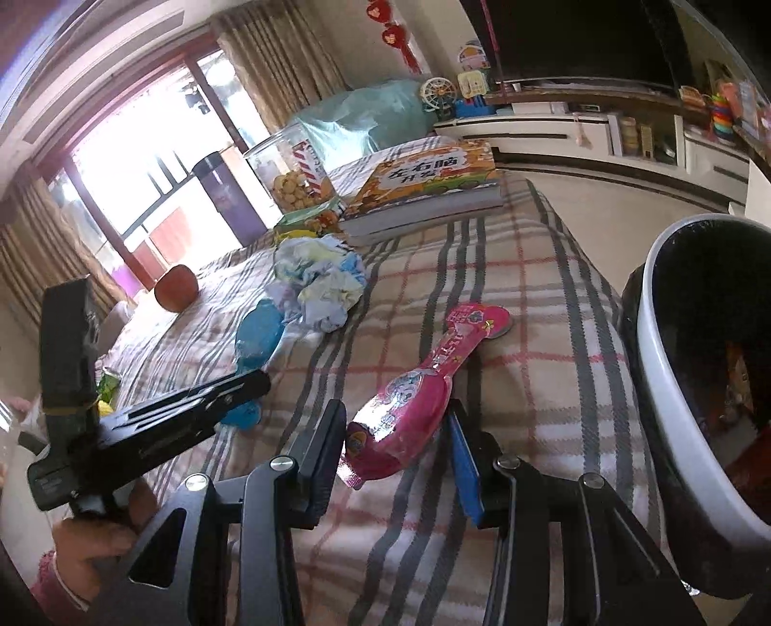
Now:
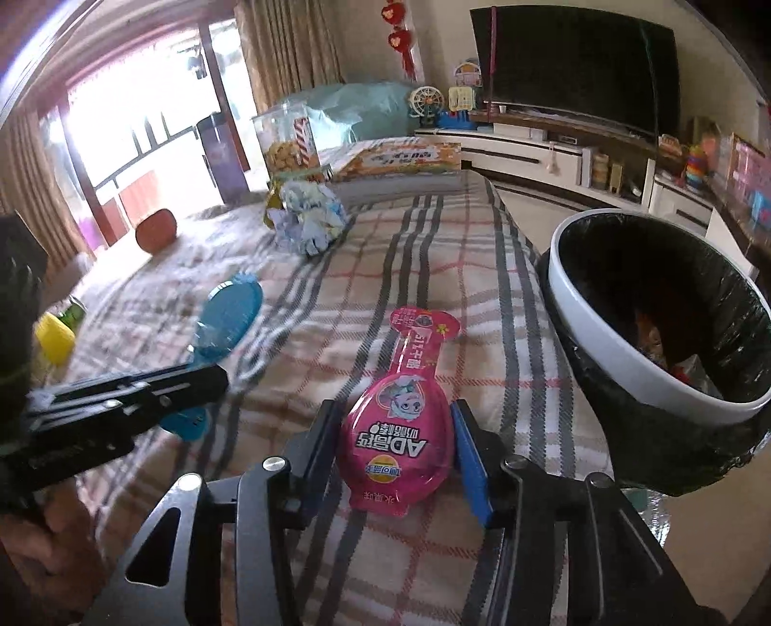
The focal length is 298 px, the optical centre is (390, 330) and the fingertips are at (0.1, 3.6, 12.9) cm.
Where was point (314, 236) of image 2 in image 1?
[326, 314]
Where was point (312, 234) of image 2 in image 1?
[322, 313]
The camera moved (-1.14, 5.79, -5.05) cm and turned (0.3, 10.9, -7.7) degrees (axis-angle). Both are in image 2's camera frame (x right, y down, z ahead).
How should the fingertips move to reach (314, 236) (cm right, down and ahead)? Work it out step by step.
Match in image 1: (326, 314)
Lens distortion: too large to triangulate
Depth ≈ 22.1 cm
Right of the camera ≈ -6.0 cm
Down from the camera ≈ -7.5 cm
From the fingertips = (right, down, depth) − fingertips = (-6.0, -7.5, 22.1) − (0.1, 3.6, 12.9) = (-6.1, -11.1, 9.2) cm
Is that point where the fingertips would close? no
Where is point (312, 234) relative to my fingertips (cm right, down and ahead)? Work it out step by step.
Match in image 1: (322, 313)
Lens distortion: too large to triangulate
Depth ≈ 21.8 cm
Right of the camera ≈ -6.2 cm
Down from the camera ≈ -7.5 cm
From the fingertips = (right, down, depth) − fingertips = (-6.2, -7.5, 21.8) − (0.1, 3.6, 12.9) = (-6.3, -11.1, 8.9) cm
Is that point where the fingertips would close? no
